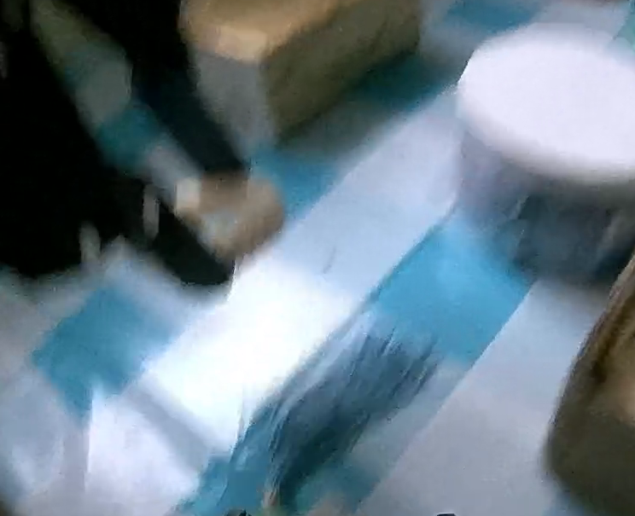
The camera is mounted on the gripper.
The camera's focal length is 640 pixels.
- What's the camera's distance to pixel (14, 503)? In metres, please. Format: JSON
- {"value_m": 0.226}
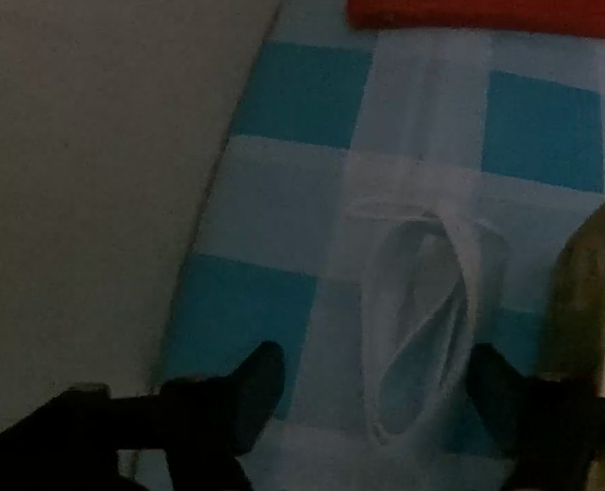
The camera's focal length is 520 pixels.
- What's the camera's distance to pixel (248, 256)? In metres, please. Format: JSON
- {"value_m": 0.200}
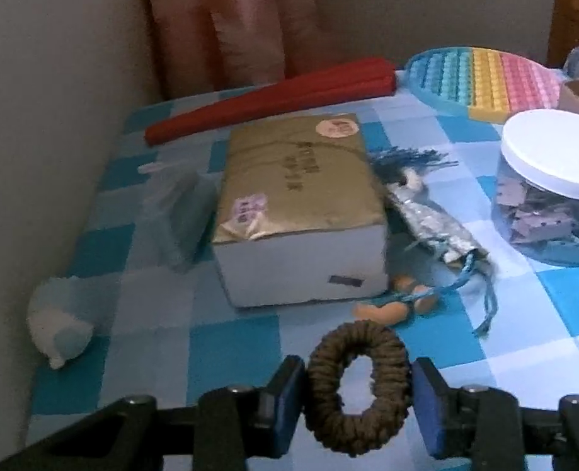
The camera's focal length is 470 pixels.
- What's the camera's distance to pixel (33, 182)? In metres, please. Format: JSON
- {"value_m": 0.299}
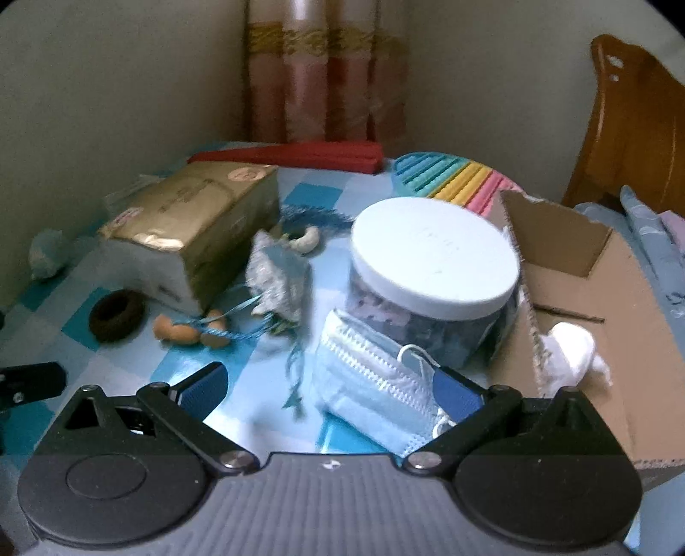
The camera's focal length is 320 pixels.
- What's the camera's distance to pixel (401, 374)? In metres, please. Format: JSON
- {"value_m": 0.136}
